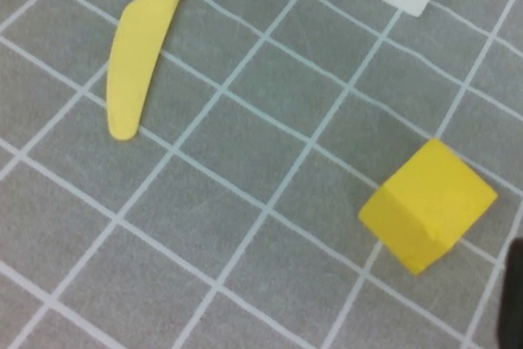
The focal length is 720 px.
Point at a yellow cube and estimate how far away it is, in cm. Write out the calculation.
Location: (427, 200)
Opposite edges: (386, 246), (467, 165)
Size in the image = √((467 − 386)² + (246 − 165)²) = 115 px
Physical size ≈ 4.8 cm
Depth = focal length × physical size / size in the image = 720 × 4.8 / 115 = 30.1 cm
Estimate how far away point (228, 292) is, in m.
0.28
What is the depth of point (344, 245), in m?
0.30
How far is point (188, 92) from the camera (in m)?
0.33
